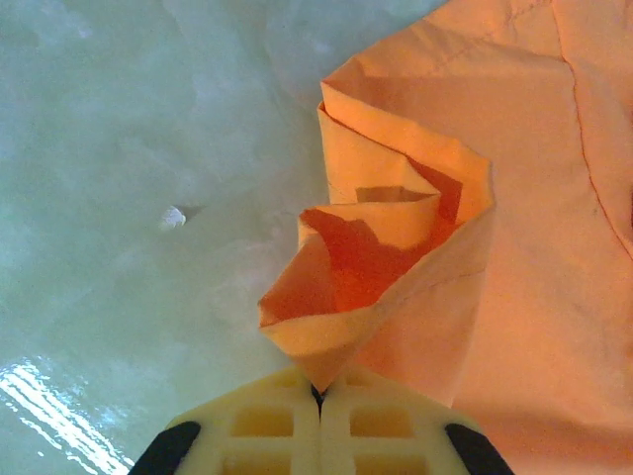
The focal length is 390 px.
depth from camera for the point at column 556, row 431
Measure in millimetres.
About 209 mm
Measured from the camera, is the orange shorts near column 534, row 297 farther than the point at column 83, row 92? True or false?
True
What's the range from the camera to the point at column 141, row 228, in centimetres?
About 11.6 cm
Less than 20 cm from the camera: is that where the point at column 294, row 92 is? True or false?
True
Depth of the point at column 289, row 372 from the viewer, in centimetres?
About 8.3 cm
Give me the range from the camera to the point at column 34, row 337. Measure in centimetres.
About 10.9 cm
